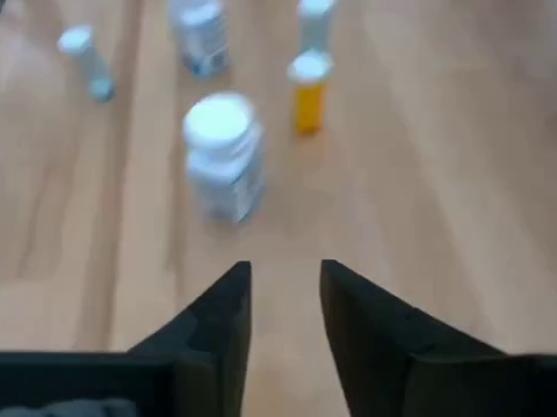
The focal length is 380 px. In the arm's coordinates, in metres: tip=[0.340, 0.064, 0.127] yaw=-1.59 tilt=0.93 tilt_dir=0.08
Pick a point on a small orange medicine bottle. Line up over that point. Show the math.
Small orange medicine bottle: pixel (310, 68)
Going straight down, the gripper lands at: (295, 363)
Error right in the picture ≈ 0.024 m
Error up in the picture ≈ 0.188 m
Picture right, in the arm's axes = (cos(yaw), sin(yaw)) = (cos(-1.59), sin(-1.59)) = (-0.019, -1.000)
Picture up, in the arm's axes = (-sin(yaw), cos(yaw)) = (1.000, -0.019)
Move = error right × picture right + error up × picture up = 0.024 × (-0.019, -1.000) + 0.188 × (1.000, -0.019) = (0.188, -0.028) m
New position = tip + move = (0.340, 0.064) + (0.188, -0.028) = (0.528, 0.036) m
Distance to move = √(0.188² + (-0.028)²) = 0.190 m
Lined up already (within 0.02 m)? 0.190 ≥ 0.02, so no
